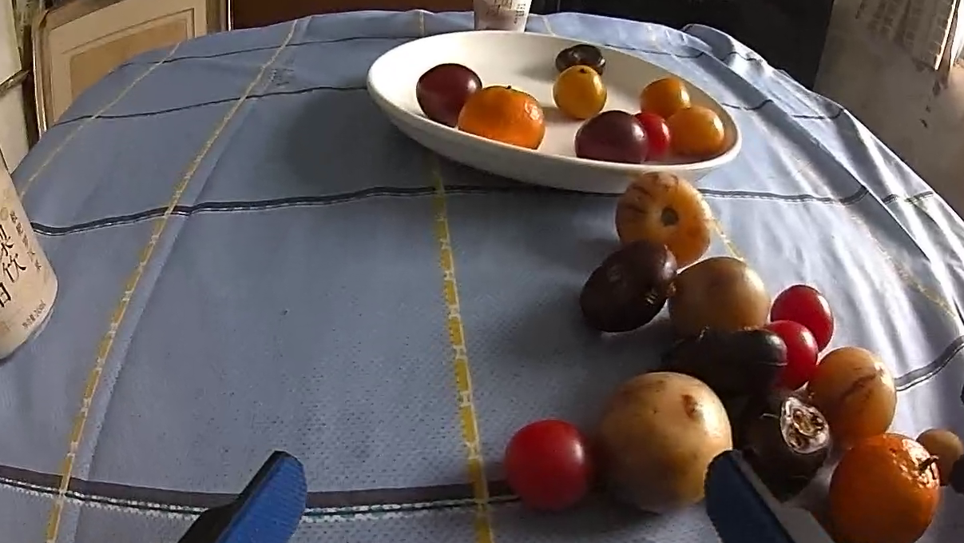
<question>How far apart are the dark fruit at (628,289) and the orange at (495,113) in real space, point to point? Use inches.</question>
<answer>4.8 in.</answer>
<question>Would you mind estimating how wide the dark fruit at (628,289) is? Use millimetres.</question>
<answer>43 mm.</answer>
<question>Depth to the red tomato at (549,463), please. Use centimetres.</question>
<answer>13.6 cm.</answer>
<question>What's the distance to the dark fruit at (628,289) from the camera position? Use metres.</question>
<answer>0.178 m.</answer>
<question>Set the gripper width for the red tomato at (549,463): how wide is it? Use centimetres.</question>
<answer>2.5 cm.</answer>
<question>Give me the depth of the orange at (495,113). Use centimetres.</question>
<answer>23.6 cm.</answer>
